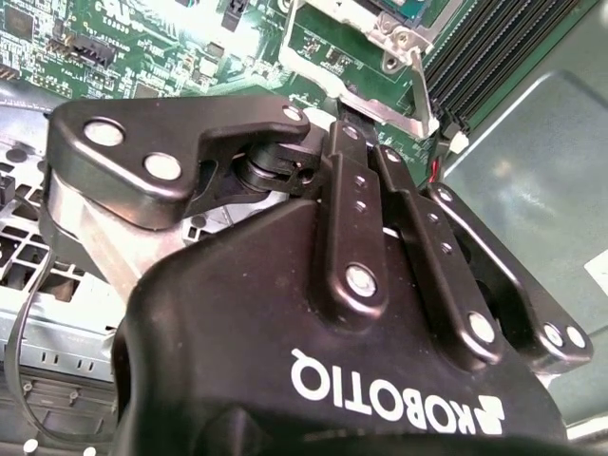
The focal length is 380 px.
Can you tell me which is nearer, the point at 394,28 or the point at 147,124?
the point at 147,124

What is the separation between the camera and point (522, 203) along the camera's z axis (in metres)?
0.166

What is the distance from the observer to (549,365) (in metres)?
0.080

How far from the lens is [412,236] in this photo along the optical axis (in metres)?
0.086

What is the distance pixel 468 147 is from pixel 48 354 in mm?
261

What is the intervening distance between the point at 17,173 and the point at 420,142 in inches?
9.32

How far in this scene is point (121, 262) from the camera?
0.068m

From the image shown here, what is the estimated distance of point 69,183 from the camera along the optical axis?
6.9cm

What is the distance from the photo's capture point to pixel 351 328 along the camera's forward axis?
0.061 m

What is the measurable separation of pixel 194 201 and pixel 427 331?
0.060 metres

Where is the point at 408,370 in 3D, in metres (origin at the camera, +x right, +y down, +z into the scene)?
(0.017, 0.023, 0.061)

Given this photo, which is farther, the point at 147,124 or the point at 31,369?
the point at 31,369

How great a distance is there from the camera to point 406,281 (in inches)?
3.09

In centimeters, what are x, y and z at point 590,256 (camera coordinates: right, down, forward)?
(10.2, 1.1, 13.2)

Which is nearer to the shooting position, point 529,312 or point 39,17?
point 529,312

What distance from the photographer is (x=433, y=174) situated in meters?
0.191

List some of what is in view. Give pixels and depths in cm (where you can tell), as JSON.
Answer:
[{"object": "silvery cpu cover", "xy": [307, 67]}, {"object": "thin metal locking lever", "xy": [420, 88], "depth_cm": 17.8}]

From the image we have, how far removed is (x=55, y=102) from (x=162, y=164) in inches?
7.28
